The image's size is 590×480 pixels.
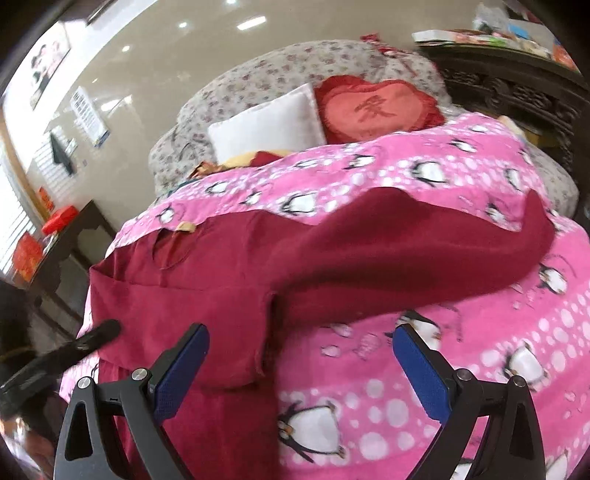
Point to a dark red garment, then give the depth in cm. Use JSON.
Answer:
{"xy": [229, 266], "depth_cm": 24.3}

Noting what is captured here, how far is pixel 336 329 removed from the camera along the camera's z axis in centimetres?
16.3

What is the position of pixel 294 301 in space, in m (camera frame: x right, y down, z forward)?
(-0.002, 0.030, 0.175)

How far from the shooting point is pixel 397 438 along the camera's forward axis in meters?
0.111

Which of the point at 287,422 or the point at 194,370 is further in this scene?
the point at 287,422

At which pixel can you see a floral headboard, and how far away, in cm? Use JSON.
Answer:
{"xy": [257, 74], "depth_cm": 62.9}

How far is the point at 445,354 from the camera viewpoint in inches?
5.58

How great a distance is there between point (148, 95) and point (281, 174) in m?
1.153

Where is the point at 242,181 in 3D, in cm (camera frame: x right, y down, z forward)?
(-11.0, -16.3, 43.4)

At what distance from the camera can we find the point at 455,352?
0.460ft

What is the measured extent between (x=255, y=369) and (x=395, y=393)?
105 millimetres

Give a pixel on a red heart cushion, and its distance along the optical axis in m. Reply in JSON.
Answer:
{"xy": [375, 110], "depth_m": 0.560}

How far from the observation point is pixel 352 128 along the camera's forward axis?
24.03 inches

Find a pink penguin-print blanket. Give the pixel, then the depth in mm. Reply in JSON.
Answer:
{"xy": [460, 332], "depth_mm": 147}

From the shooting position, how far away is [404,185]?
254 millimetres

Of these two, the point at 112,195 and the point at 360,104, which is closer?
the point at 360,104

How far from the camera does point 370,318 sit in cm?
16.0

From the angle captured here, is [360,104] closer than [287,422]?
No

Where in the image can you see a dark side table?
(70, 240)

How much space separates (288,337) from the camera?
17.4cm

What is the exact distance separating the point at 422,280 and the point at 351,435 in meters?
0.130

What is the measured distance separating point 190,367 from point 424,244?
0.610 feet

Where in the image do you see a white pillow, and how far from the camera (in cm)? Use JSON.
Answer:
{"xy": [269, 125], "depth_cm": 64.0}
